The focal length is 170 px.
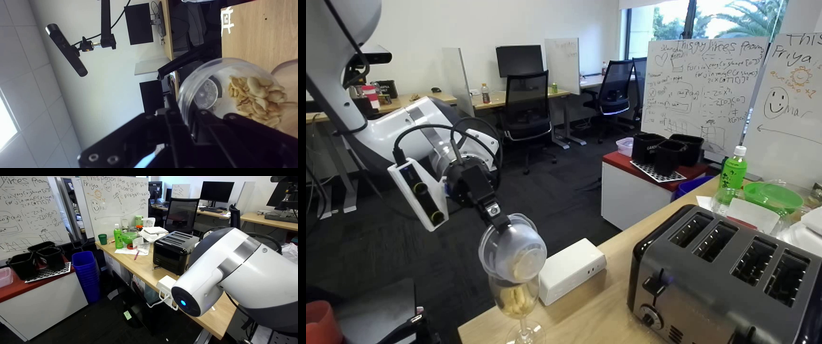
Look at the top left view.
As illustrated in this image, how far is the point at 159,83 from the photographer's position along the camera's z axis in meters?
3.121

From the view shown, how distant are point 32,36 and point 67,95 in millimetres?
1123

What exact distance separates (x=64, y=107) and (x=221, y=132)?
3.604 meters

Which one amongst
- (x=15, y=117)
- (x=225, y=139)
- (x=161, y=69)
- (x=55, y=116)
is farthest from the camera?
(x=55, y=116)

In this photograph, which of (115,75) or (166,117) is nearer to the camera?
(166,117)

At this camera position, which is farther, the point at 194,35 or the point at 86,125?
the point at 86,125

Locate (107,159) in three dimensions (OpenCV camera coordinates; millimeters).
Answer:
(-20, 36, 83)

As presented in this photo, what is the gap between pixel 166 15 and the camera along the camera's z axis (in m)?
2.277

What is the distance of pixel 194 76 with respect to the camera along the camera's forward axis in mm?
168

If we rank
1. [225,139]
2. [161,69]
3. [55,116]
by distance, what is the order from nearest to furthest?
[225,139], [161,69], [55,116]

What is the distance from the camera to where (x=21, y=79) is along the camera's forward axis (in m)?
2.466

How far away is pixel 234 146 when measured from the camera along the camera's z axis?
8.5 cm

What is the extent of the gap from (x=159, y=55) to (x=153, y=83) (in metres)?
0.501

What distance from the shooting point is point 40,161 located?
8.825ft

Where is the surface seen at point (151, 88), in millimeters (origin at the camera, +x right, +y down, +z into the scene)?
(51, 73, 3111)

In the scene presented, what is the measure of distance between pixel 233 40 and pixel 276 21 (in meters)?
0.234

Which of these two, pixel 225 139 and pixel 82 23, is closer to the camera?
pixel 225 139

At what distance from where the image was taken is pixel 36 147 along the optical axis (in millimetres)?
2623

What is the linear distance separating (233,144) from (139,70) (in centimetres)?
258.1

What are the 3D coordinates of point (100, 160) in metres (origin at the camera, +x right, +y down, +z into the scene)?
(-0.023, 0.036, 0.081)

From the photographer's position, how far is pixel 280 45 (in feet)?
1.490

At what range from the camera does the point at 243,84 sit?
0.169 m

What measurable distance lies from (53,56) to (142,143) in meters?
3.321
